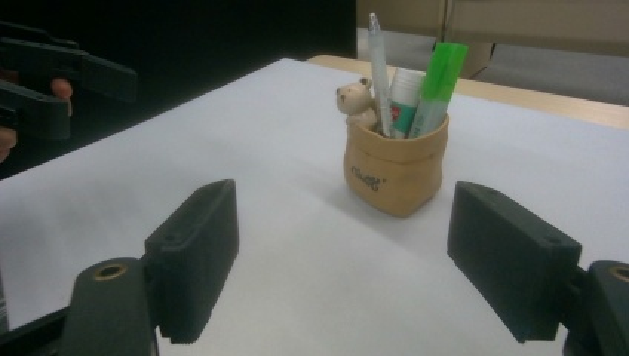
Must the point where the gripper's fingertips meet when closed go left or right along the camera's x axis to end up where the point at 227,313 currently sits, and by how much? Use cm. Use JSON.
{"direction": "left", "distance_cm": 6.8}

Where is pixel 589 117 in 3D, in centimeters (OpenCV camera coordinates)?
(32.8, -7.3, 37.8)

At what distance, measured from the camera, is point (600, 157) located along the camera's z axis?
0.295 m

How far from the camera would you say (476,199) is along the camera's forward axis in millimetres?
84

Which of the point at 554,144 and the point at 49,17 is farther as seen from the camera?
the point at 49,17

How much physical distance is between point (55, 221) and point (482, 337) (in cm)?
39.1

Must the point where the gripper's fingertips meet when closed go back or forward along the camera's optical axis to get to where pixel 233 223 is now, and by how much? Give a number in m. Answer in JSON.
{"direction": "back", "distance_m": 0.022}

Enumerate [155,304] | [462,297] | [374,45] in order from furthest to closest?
[374,45] → [462,297] → [155,304]

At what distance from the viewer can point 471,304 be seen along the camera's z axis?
20.5 cm

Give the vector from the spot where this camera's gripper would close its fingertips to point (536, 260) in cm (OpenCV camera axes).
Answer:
(3.7, 0.8, -4.6)

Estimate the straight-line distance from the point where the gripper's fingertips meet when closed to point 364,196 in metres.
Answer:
0.171

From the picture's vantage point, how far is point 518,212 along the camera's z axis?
0.077m

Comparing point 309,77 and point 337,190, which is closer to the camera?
point 337,190

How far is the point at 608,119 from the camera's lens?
37.2 centimetres

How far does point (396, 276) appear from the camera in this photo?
22.7cm

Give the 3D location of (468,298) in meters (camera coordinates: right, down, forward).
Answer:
(0.100, 0.078, 0.208)

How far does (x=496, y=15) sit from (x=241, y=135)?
144.8 centimetres

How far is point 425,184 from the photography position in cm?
25.2

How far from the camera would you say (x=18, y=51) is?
8.59 inches

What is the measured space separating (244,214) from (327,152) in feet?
0.390

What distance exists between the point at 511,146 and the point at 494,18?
1377mm

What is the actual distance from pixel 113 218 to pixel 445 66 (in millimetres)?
325

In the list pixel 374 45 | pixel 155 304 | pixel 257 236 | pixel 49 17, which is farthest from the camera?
pixel 49 17

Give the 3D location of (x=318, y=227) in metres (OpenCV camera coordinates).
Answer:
(0.004, 0.041, 0.274)

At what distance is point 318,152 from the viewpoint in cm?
36.3

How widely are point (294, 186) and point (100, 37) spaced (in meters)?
0.840

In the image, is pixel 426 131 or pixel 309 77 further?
pixel 309 77
